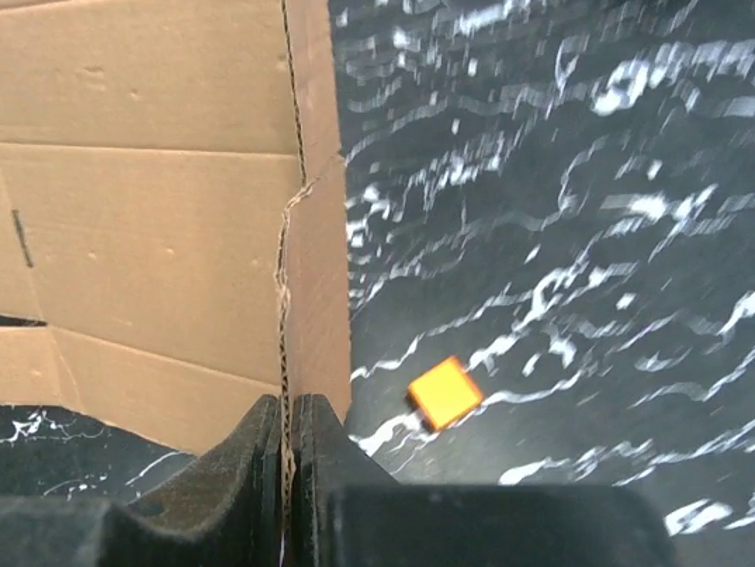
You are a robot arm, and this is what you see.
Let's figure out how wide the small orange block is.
31 mm

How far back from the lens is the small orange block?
293 mm

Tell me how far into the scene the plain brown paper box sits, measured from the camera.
203 mm

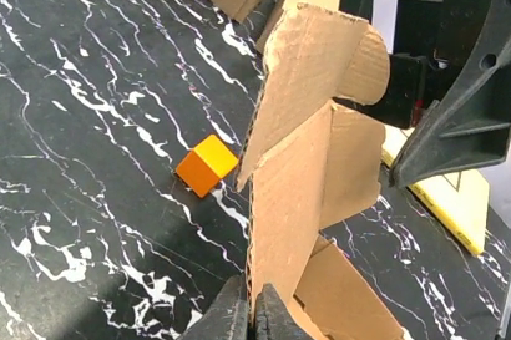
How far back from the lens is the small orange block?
343 mm

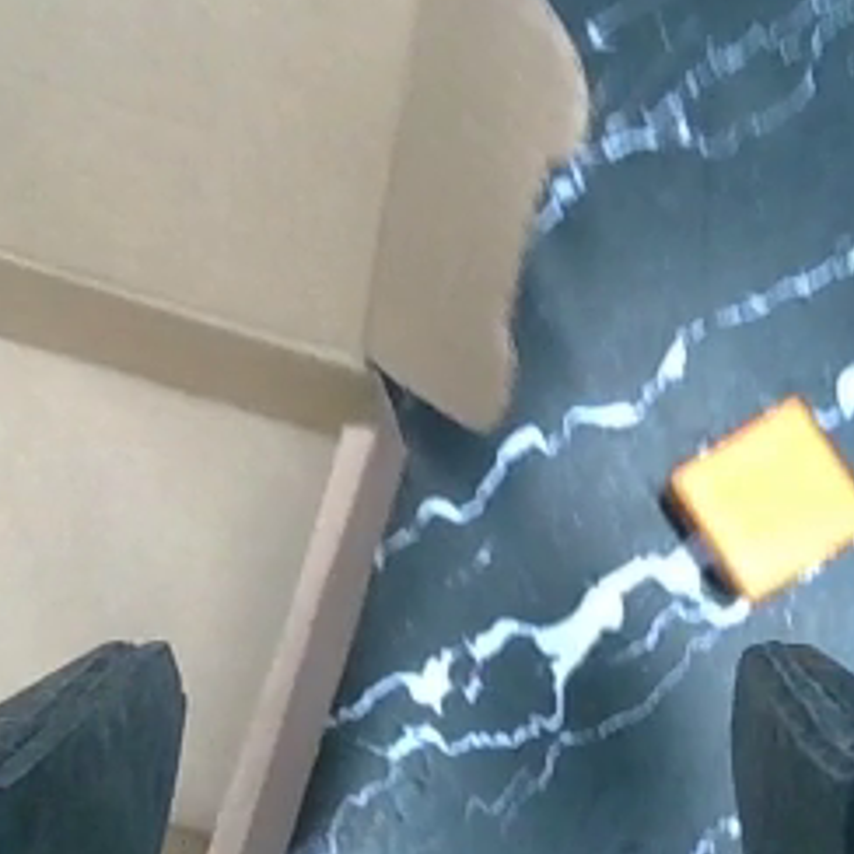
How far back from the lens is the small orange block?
258 mm

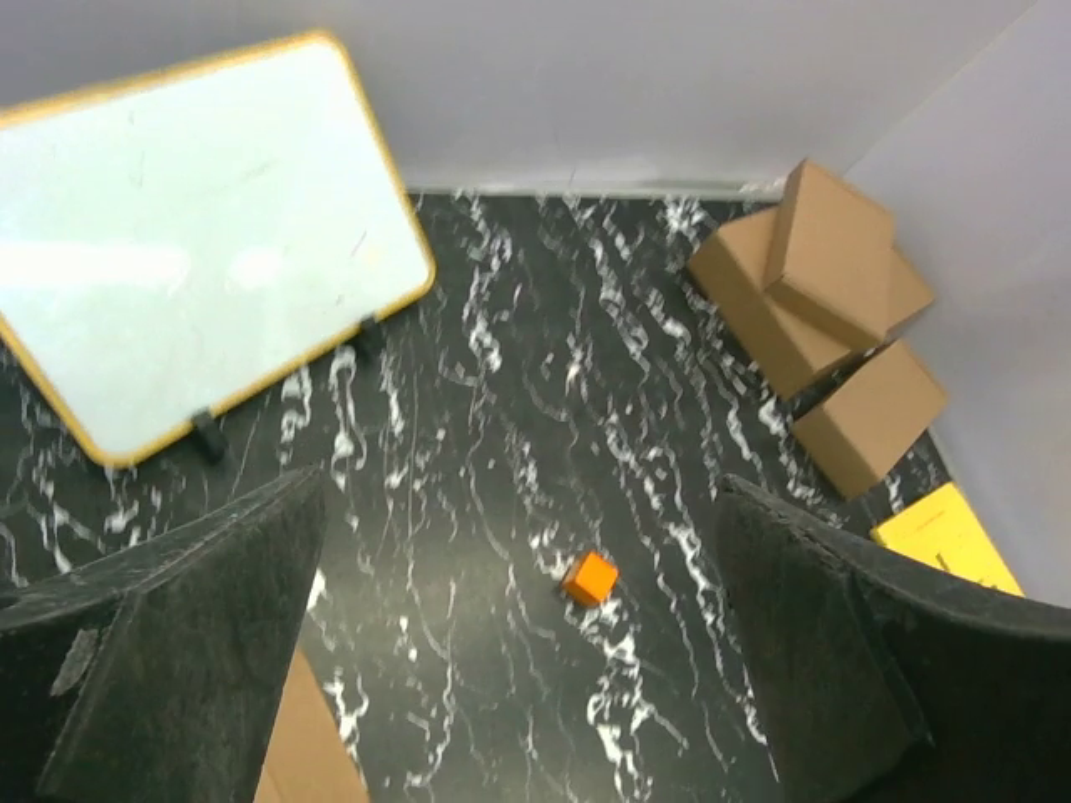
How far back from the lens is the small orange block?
512 mm

